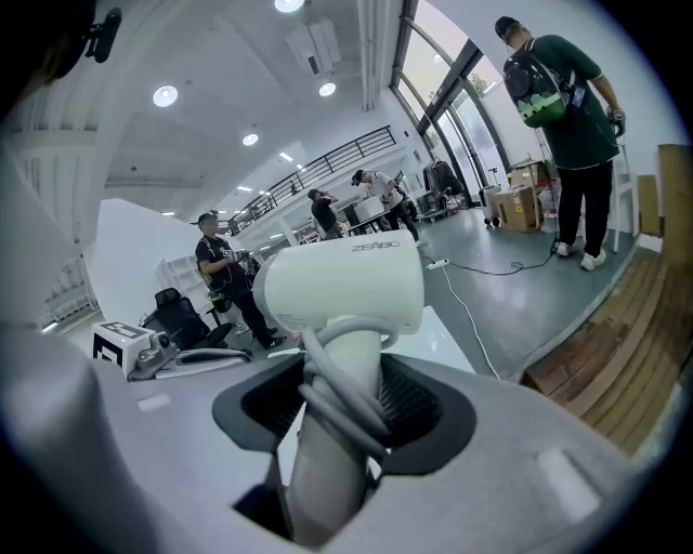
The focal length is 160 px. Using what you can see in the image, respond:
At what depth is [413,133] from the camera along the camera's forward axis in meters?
3.68

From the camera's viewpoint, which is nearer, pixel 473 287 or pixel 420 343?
pixel 420 343

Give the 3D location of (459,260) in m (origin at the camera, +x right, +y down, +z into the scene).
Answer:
(1.209, -0.131, 1.485)

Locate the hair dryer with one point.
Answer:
(341, 287)

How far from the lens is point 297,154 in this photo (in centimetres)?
529.0

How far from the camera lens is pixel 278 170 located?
18.396ft

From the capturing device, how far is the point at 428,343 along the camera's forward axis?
329 millimetres

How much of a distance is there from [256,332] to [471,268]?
224.9 cm

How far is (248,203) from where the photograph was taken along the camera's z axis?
6241 mm

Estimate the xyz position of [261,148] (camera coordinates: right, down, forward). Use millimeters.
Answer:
(-3061, -4661, 4879)

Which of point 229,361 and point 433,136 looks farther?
point 433,136

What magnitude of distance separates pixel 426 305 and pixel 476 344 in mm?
524

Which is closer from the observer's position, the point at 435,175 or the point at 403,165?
the point at 435,175

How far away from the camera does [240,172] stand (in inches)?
215.07

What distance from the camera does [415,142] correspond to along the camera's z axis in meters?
3.77

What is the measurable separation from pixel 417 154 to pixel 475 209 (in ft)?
8.01

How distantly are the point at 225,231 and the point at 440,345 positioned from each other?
28.105 ft

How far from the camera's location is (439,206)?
386.2 cm
